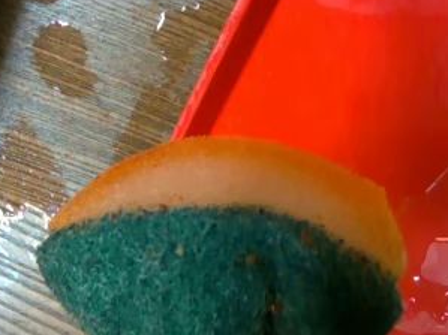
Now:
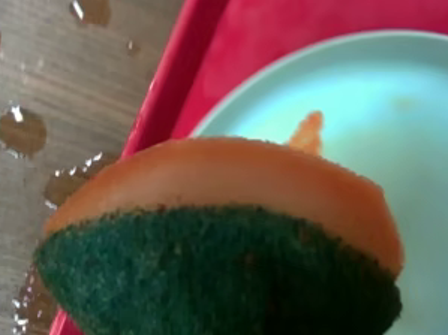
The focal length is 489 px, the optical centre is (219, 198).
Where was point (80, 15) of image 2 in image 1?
out of view
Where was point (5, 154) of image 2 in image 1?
out of view
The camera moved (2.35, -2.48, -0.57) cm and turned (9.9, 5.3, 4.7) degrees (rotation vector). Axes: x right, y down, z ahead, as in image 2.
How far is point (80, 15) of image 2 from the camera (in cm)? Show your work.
Match in image 1: out of view, so can't triangulate
Depth ≈ 18.3 cm
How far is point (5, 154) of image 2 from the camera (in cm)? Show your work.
Match in image 1: out of view, so can't triangulate
Depth ≈ 18.9 cm
